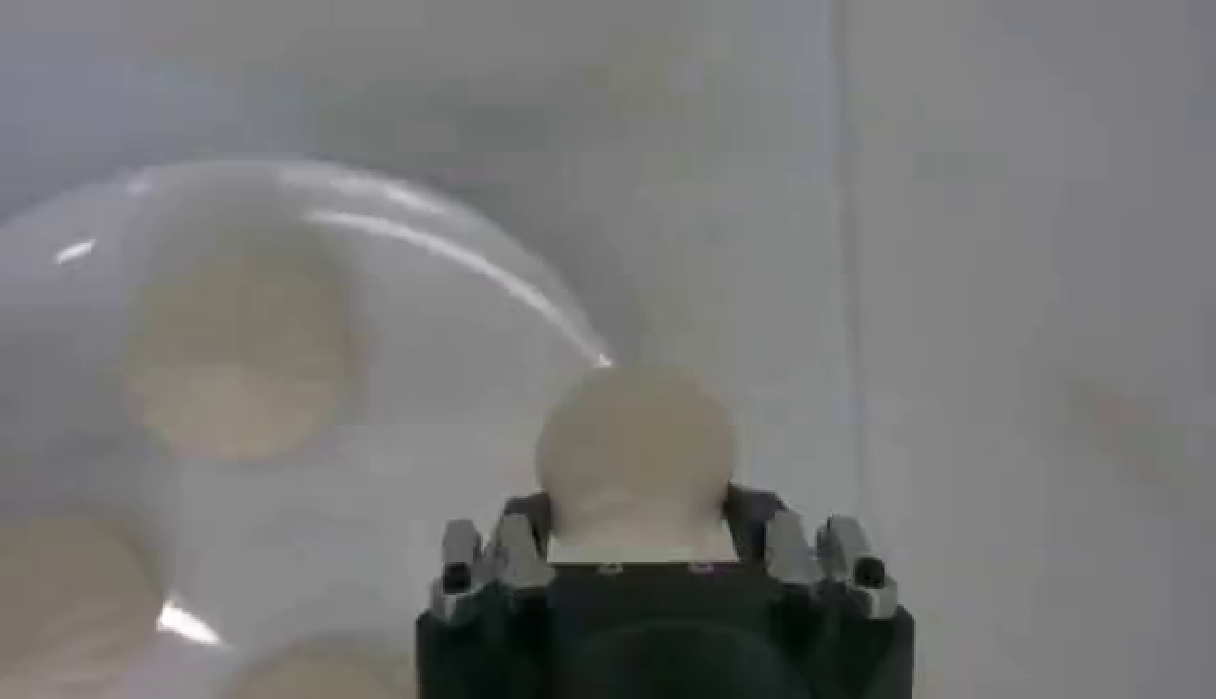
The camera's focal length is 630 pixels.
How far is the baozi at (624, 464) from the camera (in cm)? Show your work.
Actual size ~ 6.0 cm
Opposite edges: (536, 464), (734, 464)
Size in pixels = 734 - 536 = 198 px
Depth = focal length * actual size / size in pixels = 630 * 6.0 / 198 = 19.1 cm
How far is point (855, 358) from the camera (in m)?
0.37
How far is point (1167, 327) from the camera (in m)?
0.44
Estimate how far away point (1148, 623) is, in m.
0.44
